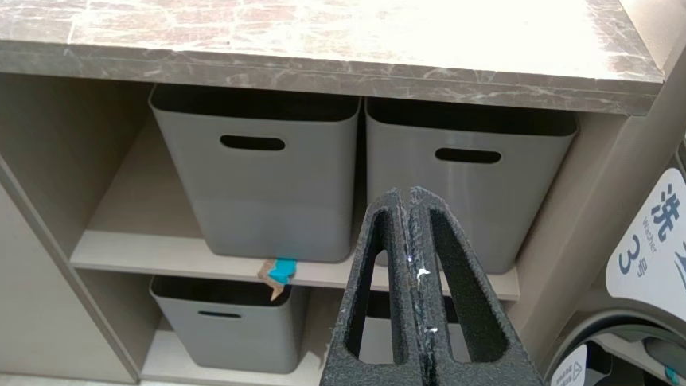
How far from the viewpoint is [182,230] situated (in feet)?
2.929

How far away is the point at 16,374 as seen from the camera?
117.0cm

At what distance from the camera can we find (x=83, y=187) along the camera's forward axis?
0.871m

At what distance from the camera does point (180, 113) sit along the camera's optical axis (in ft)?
2.052

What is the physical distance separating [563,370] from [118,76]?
1.887 ft

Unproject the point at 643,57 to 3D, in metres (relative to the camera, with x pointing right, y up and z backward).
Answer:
(0.287, 0.129, -0.486)

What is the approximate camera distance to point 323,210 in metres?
0.738

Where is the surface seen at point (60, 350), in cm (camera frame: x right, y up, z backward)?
(-57.0, -31.9, -104.3)

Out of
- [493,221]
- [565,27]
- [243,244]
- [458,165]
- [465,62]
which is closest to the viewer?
[465,62]

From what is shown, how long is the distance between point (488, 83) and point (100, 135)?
0.712 m

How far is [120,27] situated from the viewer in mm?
508

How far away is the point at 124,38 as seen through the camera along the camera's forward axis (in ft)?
1.621

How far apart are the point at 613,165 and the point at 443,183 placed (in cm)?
20.7

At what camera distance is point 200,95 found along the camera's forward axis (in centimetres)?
66.3

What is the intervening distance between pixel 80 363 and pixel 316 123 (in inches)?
32.51

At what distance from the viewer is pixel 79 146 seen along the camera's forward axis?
2.805ft

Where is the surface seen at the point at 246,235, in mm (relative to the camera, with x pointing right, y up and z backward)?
(-149, -65, -802)

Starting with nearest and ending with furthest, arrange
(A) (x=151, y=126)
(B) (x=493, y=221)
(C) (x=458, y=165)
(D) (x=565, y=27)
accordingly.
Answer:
(D) (x=565, y=27) < (C) (x=458, y=165) < (B) (x=493, y=221) < (A) (x=151, y=126)

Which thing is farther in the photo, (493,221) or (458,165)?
(493,221)

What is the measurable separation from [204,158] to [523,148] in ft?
1.311

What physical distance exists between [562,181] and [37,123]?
2.373ft

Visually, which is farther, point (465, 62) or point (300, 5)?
point (300, 5)

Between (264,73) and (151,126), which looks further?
(151,126)
